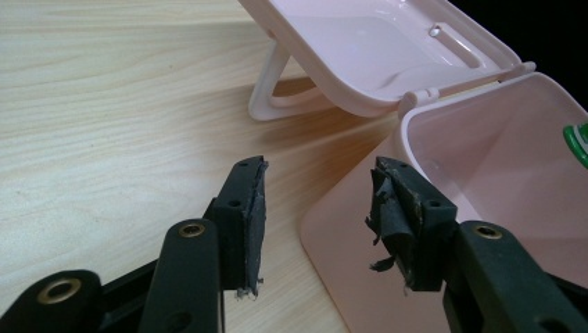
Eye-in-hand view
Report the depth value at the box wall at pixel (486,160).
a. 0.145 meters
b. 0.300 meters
b.
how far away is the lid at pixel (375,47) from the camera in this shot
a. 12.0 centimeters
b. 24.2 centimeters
b.
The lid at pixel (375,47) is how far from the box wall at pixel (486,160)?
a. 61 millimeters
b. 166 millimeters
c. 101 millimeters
b.
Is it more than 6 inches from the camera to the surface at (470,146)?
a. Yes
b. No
a.
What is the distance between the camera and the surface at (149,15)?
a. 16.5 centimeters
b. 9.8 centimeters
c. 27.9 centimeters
c.
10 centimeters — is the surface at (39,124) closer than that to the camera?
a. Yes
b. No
b.
